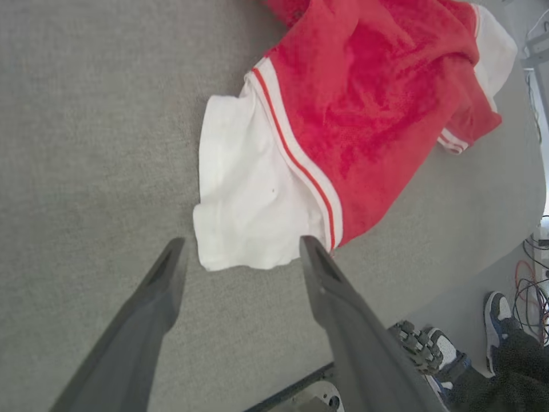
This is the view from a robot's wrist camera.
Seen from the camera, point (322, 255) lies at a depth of 0.096m.
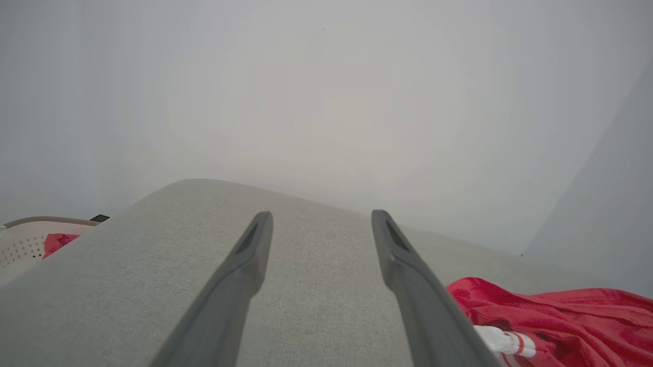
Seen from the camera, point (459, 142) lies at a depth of 0.636m.
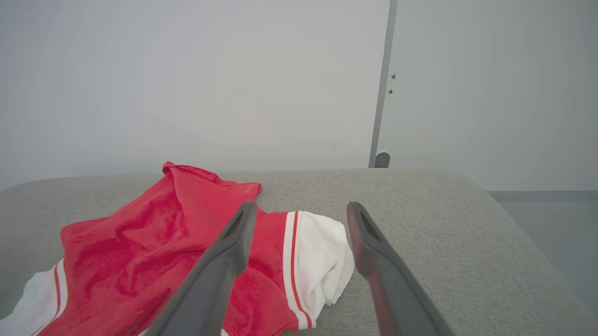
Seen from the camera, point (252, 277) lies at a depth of 0.234m.
